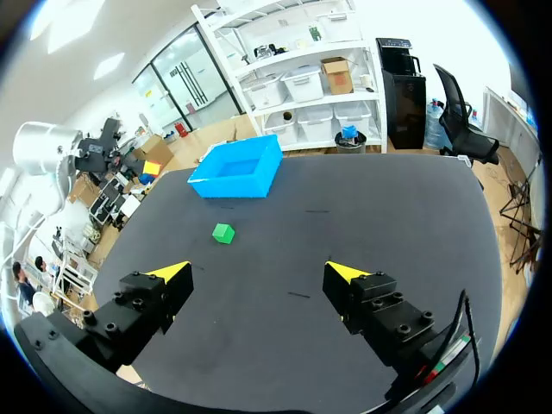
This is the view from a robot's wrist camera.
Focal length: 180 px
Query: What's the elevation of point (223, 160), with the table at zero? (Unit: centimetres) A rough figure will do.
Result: 2 cm
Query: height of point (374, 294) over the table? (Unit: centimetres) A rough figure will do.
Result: 19 cm
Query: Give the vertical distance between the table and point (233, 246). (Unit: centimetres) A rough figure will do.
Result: 0 cm
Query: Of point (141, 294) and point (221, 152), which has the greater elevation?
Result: point (141, 294)
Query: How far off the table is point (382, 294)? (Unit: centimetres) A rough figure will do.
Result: 19 cm
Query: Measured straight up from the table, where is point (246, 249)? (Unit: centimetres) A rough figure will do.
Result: 0 cm
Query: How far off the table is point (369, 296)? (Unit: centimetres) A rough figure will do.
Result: 19 cm
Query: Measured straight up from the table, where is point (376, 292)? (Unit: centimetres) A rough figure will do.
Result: 19 cm
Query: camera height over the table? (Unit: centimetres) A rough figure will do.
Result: 28 cm
